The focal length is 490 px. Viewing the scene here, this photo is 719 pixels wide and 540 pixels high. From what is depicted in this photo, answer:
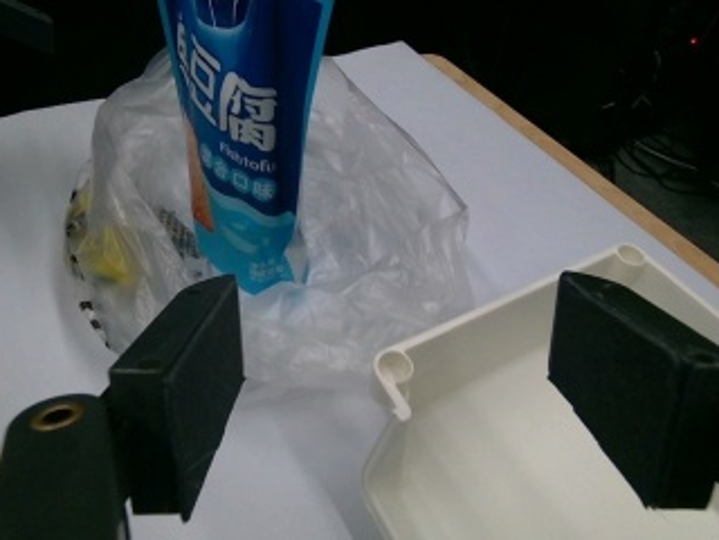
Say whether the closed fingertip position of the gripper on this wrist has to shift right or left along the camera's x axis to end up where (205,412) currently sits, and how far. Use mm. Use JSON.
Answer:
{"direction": "left", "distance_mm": 32}

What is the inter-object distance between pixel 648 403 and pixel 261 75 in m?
0.213

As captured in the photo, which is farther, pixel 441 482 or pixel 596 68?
pixel 596 68

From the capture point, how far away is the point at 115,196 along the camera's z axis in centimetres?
27.4

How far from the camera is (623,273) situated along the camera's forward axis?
11.81 inches

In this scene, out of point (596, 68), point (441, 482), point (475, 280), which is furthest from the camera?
point (596, 68)

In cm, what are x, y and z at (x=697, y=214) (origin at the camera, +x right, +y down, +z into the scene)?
(113.0, -18.5, 163.7)

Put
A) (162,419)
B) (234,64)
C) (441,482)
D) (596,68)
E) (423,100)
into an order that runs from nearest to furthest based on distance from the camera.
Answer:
(162,419) → (234,64) → (441,482) → (423,100) → (596,68)

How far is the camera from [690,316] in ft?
0.916

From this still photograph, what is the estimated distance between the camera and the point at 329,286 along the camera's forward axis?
0.282m

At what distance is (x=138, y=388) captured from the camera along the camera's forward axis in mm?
64

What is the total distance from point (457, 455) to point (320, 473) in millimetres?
81

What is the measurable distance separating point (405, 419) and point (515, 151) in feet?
1.225

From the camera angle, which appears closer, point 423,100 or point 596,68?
point 423,100

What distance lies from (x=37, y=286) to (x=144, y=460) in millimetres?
330

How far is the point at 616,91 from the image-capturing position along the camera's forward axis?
161.4 centimetres

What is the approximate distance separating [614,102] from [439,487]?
5.709 feet

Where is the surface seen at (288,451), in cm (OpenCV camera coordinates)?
(-4.1, 10.4, 28.0)

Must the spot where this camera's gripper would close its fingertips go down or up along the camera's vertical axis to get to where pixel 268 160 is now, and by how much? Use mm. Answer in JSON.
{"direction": "up", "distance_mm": 65}

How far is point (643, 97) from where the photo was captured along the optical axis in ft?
5.642

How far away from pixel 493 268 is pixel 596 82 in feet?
4.890

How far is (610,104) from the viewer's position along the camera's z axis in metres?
1.651

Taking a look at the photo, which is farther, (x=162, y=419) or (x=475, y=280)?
(x=475, y=280)

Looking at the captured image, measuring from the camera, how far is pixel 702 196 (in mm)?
1700

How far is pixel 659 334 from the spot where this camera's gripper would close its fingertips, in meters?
0.054

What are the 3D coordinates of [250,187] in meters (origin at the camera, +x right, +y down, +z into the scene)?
(-0.062, -0.047, 0.277)

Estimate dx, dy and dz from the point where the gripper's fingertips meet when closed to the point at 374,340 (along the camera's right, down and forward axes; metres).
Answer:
(0.000, 0.033, 0.163)
